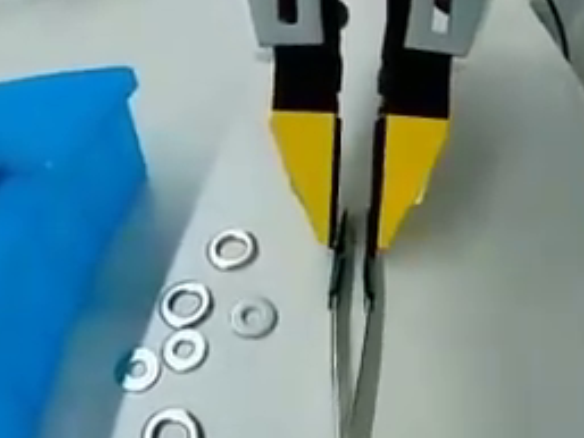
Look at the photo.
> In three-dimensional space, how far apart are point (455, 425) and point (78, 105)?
About 7.7 inches
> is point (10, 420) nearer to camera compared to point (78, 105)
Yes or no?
Yes
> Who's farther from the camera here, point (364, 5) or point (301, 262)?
Point (364, 5)
